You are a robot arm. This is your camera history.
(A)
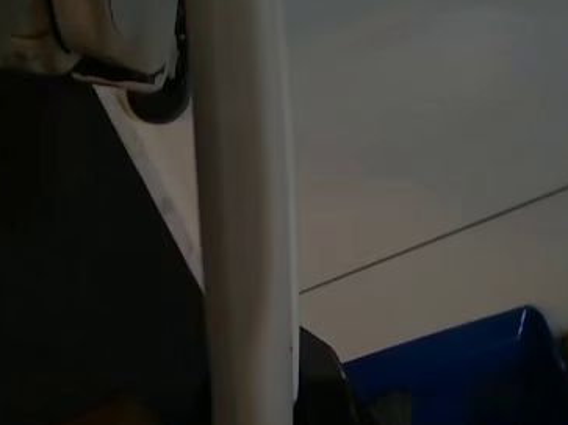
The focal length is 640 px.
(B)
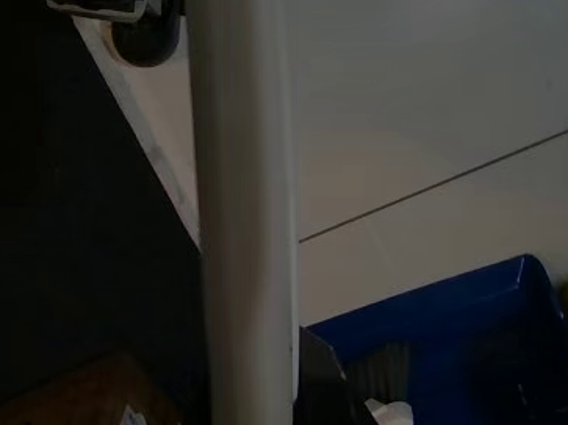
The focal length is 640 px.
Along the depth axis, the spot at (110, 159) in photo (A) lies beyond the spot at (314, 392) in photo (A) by 550 millimeters.
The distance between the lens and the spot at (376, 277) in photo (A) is 722 millimeters.
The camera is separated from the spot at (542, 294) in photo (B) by 736 millimeters.
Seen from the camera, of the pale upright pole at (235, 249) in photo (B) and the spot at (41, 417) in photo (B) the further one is the spot at (41, 417) in photo (B).
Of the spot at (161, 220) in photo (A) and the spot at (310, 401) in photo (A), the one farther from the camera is the spot at (161, 220) in photo (A).
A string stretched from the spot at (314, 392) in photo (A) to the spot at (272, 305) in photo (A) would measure 21 millimeters.
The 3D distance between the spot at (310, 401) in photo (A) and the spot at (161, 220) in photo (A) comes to 596 millimeters.
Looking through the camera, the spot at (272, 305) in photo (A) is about 60 millimeters away.
